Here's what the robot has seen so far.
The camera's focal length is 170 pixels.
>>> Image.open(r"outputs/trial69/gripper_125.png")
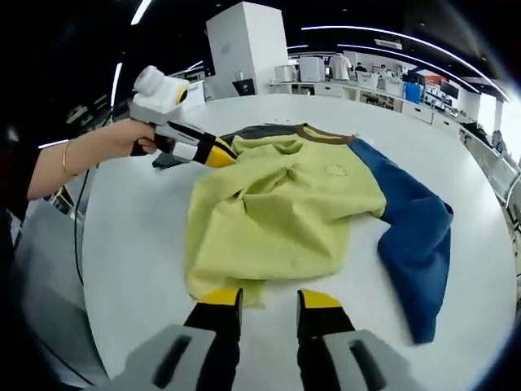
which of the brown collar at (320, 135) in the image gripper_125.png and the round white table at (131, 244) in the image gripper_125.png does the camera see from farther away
The brown collar

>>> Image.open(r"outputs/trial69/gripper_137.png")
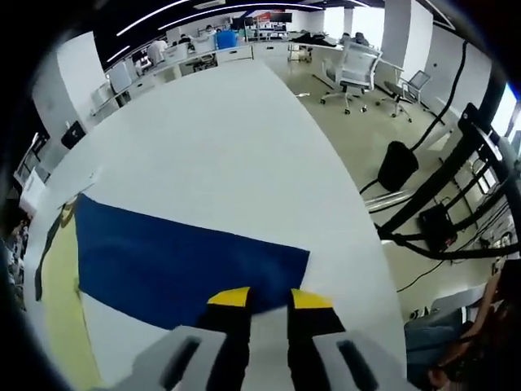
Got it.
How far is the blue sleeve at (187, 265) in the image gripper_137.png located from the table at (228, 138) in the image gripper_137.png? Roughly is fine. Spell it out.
One hundred seventy-one millimetres

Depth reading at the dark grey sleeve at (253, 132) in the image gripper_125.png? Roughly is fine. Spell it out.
Three hundred sixty-eight millimetres

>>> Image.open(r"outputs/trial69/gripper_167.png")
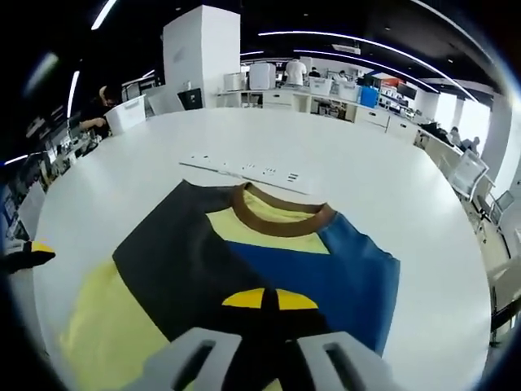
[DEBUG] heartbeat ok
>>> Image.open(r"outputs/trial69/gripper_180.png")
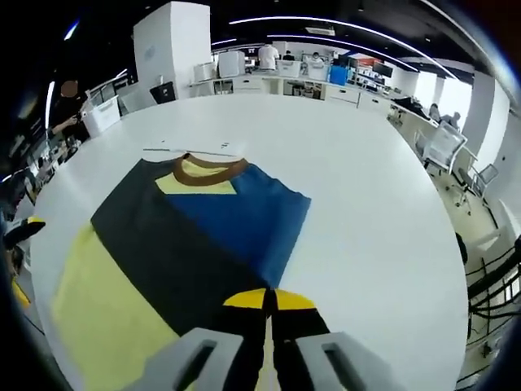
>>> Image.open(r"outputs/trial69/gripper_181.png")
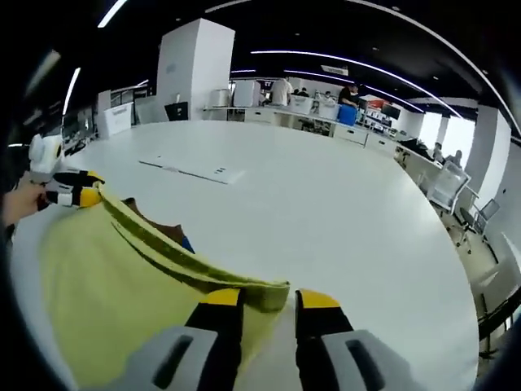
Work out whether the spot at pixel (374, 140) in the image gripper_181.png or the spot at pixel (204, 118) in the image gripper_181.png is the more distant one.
The spot at pixel (204, 118) in the image gripper_181.png

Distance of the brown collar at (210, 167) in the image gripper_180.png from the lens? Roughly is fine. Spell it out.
Two hundred sixty-six millimetres

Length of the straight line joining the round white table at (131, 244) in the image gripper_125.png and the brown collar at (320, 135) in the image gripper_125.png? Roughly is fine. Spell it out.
Three hundred ninety-eight millimetres

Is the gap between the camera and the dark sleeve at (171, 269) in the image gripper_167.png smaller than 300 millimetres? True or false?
True

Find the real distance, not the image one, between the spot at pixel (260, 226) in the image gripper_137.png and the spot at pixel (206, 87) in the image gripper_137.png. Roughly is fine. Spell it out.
Four hundred fifty-one millimetres

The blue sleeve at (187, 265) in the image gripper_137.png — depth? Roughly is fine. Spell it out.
One hundred thirty-four millimetres

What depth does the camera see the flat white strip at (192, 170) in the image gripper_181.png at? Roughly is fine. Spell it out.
Two hundred ninety-six millimetres

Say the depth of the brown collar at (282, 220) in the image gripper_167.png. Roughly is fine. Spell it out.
Two hundred thirteen millimetres

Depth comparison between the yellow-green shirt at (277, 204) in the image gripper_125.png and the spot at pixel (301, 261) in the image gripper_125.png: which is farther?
The yellow-green shirt at (277, 204) in the image gripper_125.png

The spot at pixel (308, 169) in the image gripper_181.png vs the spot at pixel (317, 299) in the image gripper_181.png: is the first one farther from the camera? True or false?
True

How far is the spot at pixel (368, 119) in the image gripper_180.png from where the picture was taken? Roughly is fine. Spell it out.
Five hundred sixteen millimetres

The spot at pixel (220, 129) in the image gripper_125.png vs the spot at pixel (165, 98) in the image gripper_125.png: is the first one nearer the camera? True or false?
False

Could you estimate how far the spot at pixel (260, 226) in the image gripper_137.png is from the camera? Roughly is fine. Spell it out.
One hundred forty-nine millimetres

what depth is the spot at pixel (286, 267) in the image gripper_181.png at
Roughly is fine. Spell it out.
One hundred fifty millimetres

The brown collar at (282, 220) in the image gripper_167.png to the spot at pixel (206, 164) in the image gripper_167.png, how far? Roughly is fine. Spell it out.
Two hundred fourteen millimetres

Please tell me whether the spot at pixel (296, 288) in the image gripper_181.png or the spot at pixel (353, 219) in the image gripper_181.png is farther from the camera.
The spot at pixel (353, 219) in the image gripper_181.png

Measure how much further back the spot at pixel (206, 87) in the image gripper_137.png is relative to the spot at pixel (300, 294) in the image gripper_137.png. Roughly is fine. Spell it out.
Two hundred seventy-one millimetres

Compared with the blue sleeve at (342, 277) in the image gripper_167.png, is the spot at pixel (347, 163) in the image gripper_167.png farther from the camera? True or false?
True

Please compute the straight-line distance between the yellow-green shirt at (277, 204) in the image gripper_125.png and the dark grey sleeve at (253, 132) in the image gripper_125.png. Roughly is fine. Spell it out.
Two hundred seventy-one millimetres

